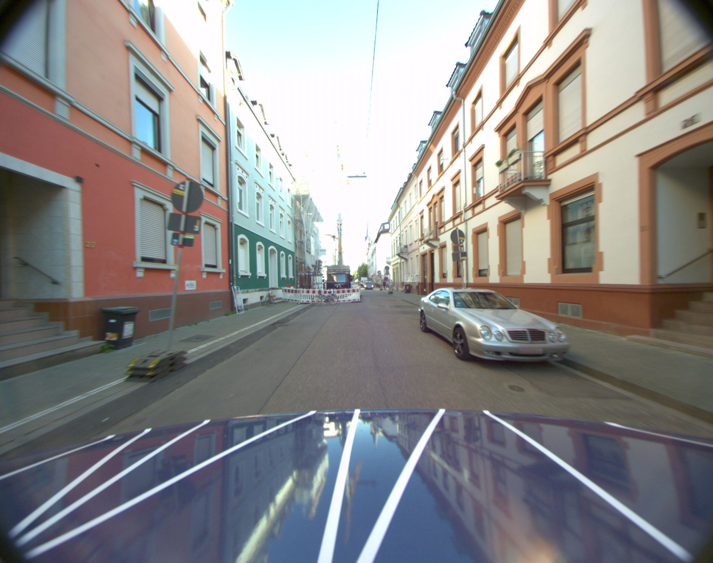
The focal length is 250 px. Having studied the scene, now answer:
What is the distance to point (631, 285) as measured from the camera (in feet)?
18.1

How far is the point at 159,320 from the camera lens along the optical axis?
23.8 feet

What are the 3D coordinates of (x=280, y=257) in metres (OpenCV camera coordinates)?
(-5.92, -2.01, 19.19)

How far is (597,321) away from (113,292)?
39.1ft

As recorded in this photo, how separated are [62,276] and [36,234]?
0.94 metres

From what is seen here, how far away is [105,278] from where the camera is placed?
582 centimetres

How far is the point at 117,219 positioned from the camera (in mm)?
6138

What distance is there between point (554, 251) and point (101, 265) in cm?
1210

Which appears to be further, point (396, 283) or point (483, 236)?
point (396, 283)

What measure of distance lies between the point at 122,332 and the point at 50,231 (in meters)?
2.35

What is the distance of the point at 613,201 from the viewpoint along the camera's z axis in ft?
19.3

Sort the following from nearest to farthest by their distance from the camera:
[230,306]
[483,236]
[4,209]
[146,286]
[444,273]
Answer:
1. [4,209]
2. [146,286]
3. [230,306]
4. [483,236]
5. [444,273]

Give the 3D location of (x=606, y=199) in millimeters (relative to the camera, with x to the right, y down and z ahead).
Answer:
(5971, -2038, 6021)

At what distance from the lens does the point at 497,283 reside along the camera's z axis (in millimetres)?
10853

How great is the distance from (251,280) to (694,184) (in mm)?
15664

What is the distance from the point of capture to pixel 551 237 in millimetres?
7779

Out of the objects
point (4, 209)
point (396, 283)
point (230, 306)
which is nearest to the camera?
point (4, 209)

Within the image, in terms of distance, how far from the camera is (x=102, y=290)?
227 inches

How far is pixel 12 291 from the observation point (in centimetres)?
494

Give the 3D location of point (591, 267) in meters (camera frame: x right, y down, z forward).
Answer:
(6.34, -0.46, 6.79)

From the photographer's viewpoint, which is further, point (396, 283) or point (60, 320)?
point (396, 283)

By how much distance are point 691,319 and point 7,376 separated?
1223cm

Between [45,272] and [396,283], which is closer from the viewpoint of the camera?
[45,272]
